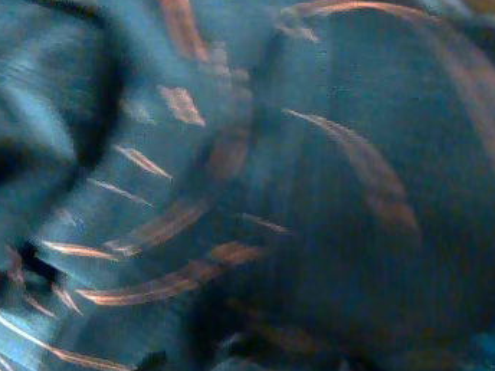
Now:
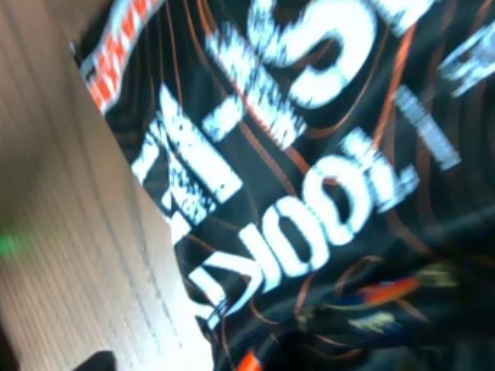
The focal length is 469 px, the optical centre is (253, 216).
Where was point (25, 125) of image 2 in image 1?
out of view
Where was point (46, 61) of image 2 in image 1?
out of view
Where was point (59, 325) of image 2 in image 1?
out of view
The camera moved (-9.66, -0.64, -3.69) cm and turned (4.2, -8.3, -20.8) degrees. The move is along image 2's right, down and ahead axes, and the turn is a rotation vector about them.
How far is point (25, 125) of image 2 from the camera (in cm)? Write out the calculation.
Match in image 1: out of view, so can't triangulate
Depth ≈ 27.5 cm
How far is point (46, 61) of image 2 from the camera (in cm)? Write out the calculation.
Match in image 1: out of view, so can't triangulate
Depth ≈ 26.6 cm
